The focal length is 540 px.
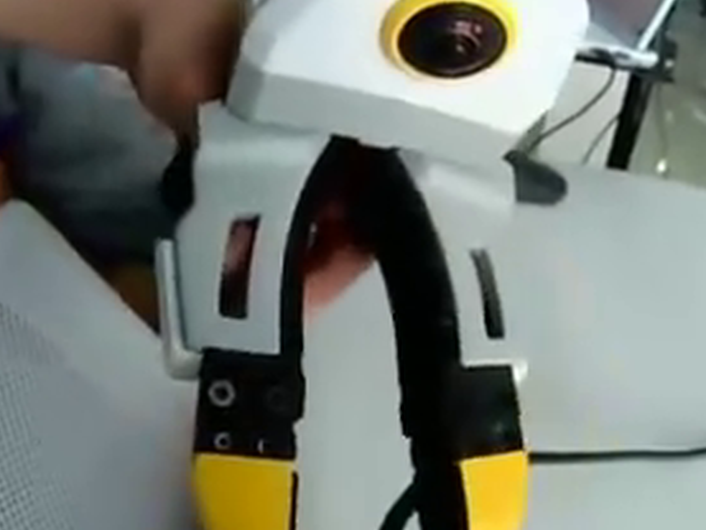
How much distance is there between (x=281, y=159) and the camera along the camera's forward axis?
13.4cm

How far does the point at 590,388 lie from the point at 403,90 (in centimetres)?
28.0

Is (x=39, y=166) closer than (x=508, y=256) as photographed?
No

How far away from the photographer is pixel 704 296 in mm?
416

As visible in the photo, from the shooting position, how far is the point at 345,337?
0.36 meters

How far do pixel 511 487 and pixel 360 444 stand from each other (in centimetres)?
18.2

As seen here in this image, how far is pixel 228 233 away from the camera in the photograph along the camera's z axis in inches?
4.92

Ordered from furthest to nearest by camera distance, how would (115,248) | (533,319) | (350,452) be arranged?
(115,248) > (533,319) > (350,452)

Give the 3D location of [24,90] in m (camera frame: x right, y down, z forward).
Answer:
(-0.366, -0.229, 0.523)

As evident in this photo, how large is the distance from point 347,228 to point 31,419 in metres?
0.18

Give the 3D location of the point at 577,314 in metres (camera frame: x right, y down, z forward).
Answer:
(0.169, 0.031, 0.384)

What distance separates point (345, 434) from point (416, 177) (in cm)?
19.4

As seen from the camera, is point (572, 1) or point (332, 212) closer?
point (572, 1)

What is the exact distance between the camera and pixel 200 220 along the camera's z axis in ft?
0.41

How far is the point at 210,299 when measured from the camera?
0.12 m

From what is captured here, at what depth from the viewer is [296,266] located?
0.428 feet

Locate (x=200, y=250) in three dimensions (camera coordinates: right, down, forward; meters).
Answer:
(-0.035, -0.004, 0.122)

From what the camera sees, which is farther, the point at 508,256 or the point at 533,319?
the point at 508,256

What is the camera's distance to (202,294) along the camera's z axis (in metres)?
0.12

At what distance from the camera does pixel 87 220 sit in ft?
2.15

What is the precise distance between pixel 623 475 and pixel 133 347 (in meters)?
0.30

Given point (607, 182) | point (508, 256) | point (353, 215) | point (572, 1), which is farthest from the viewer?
point (607, 182)

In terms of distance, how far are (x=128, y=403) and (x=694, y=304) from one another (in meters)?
0.44
